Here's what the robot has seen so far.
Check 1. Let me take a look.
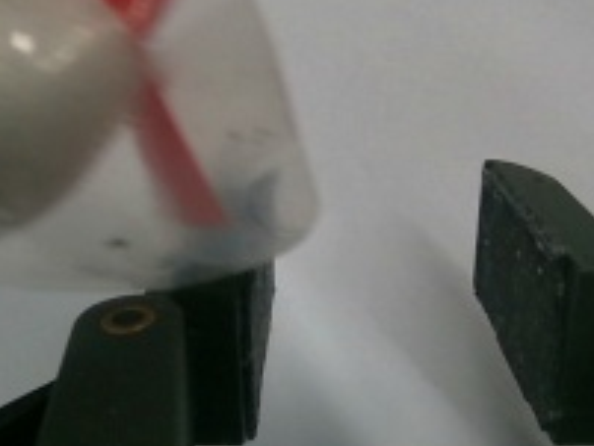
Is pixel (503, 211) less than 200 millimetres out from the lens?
yes
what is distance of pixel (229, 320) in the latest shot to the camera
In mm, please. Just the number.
74
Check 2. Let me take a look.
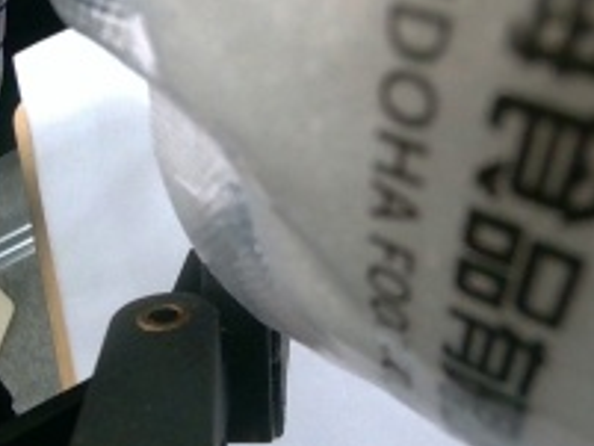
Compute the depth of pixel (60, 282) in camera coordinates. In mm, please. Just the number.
273
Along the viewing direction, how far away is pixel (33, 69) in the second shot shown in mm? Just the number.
370
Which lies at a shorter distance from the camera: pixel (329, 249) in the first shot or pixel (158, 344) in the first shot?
pixel (158, 344) in the first shot
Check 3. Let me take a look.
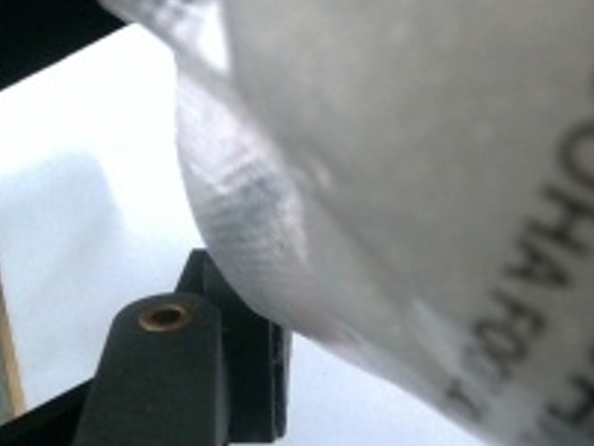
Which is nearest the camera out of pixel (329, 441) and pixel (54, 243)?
pixel (329, 441)
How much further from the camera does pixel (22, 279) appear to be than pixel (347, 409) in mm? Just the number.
81
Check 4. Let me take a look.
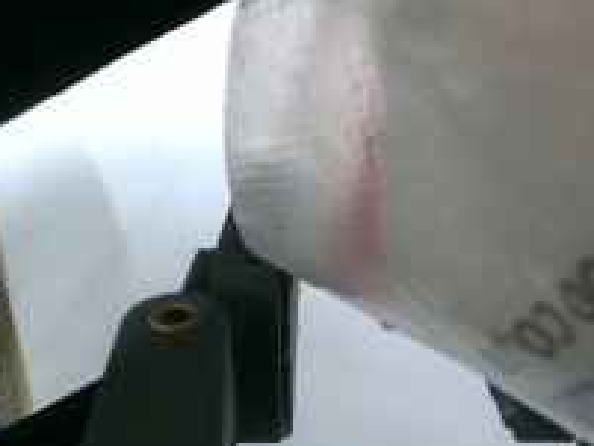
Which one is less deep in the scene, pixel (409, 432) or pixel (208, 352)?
pixel (208, 352)
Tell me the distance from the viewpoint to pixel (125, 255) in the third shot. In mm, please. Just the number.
292
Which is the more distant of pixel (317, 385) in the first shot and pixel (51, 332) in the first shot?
pixel (51, 332) in the first shot
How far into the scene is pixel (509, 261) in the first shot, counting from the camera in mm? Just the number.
87
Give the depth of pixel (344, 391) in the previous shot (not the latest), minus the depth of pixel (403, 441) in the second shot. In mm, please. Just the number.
32
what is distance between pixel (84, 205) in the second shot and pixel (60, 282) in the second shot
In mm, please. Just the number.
39
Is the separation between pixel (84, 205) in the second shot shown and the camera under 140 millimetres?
no
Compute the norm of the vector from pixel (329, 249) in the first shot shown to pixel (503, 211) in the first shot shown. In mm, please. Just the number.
60
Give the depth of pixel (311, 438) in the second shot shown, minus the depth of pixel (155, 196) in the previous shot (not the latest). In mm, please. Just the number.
-105
